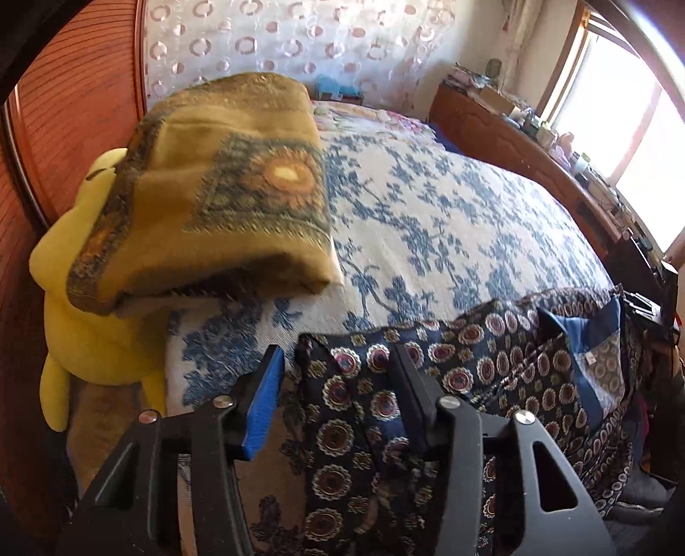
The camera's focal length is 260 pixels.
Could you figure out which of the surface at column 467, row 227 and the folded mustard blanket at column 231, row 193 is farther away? the surface at column 467, row 227
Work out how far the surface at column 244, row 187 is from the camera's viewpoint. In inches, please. about 5.2 in
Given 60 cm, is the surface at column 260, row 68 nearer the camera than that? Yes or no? no
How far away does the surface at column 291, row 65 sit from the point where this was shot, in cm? about 138.8 cm
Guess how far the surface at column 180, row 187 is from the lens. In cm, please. about 12.8 cm
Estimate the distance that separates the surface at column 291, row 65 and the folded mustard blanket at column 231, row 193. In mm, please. about 2001 mm
